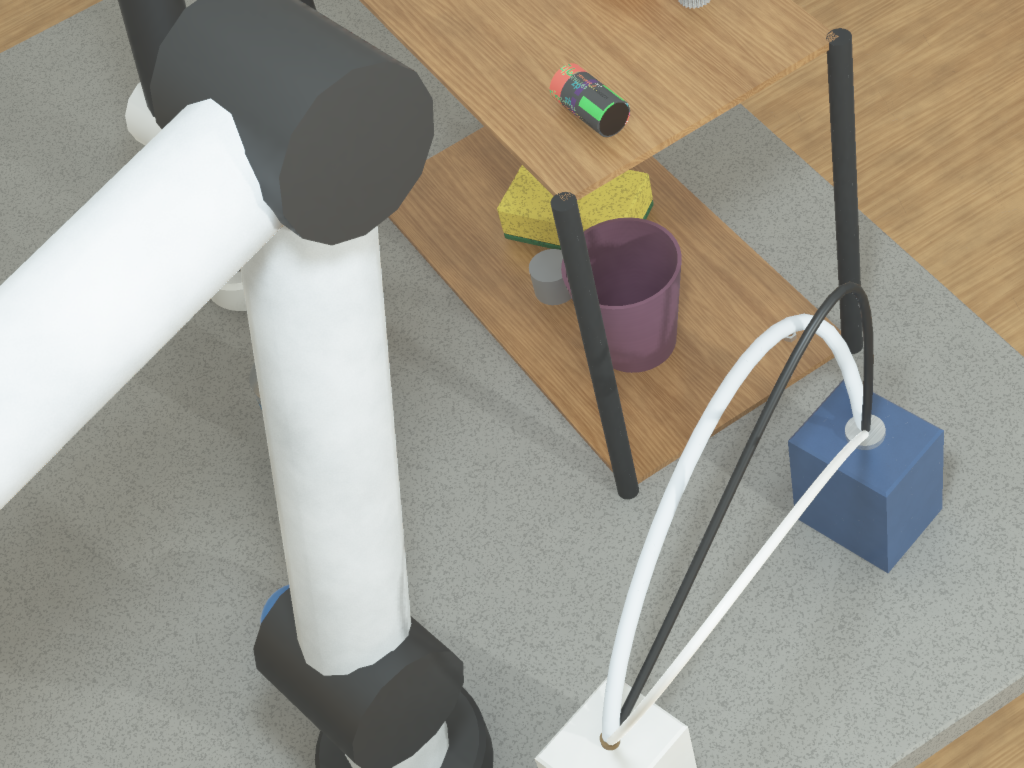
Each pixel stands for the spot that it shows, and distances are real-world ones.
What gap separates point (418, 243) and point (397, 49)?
26.0 centimetres

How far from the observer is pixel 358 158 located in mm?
801

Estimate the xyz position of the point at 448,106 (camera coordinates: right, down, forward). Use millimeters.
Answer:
(-58, -254, 1627)

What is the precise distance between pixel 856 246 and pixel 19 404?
705 millimetres

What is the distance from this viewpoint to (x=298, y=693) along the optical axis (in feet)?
3.57

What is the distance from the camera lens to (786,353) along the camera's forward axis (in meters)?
1.38

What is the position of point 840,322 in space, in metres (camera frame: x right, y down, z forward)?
(0.251, -0.047, 1.357)

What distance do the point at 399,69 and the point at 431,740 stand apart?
0.53 meters

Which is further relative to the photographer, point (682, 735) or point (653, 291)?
point (653, 291)

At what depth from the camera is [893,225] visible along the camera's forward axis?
2.61 meters

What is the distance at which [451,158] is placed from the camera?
157.7cm

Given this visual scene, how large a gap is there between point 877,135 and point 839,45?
5.392 ft

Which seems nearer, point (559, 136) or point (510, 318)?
point (559, 136)

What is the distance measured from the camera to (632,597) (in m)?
1.11

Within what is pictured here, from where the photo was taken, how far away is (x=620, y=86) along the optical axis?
114.1 cm

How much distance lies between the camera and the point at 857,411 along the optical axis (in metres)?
1.21

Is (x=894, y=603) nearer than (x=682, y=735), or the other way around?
(x=682, y=735)
